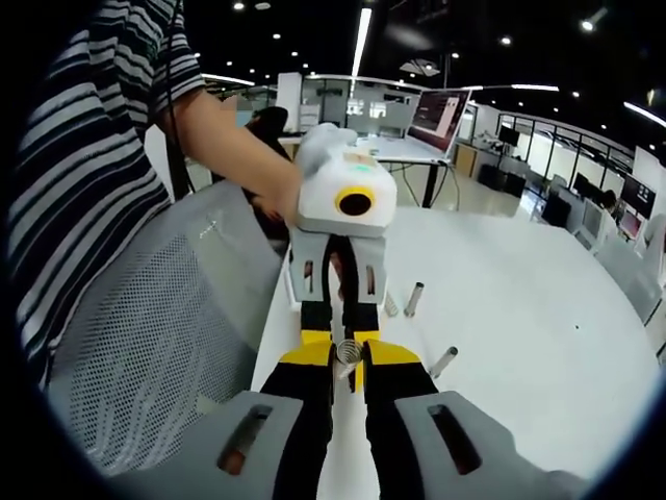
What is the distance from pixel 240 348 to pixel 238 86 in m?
6.523

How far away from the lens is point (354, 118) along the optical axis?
15.438 ft

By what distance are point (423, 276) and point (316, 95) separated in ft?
18.635

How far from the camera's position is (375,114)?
15.246 ft

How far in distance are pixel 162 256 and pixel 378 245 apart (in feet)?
0.704

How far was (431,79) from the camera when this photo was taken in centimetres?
409.8

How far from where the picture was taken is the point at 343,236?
0.188 m

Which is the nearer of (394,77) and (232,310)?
(232,310)

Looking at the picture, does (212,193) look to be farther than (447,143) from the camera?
No

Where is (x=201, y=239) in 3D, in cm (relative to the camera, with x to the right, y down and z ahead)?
(-16.6, -0.9, 22.2)

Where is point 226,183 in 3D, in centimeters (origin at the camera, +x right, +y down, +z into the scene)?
(-16.3, -8.8, 27.0)

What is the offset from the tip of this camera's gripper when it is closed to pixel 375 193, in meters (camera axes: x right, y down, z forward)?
(0.018, -0.097, 0.017)

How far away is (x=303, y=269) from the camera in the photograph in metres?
0.167

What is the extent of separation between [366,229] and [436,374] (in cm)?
18.6

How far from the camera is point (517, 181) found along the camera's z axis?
3643 mm

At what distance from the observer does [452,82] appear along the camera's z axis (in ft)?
12.926

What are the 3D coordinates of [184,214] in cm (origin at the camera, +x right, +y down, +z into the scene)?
(-18.0, -3.7, 20.3)

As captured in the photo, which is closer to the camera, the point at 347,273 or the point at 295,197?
the point at 347,273

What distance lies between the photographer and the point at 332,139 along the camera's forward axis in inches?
5.97

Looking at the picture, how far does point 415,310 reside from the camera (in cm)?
30.4

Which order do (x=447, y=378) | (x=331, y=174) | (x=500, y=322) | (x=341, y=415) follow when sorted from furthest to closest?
(x=500, y=322)
(x=447, y=378)
(x=341, y=415)
(x=331, y=174)

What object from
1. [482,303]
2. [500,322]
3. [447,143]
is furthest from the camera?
[447,143]

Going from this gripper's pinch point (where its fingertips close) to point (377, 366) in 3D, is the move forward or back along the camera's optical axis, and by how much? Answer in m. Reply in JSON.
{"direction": "back", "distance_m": 0.043}

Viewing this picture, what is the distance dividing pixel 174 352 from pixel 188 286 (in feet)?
0.241

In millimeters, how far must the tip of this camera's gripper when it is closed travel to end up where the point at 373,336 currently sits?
35

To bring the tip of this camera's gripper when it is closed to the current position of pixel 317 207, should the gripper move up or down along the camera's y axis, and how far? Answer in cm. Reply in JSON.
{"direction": "up", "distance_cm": 9.0}

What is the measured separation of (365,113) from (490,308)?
18.063 ft
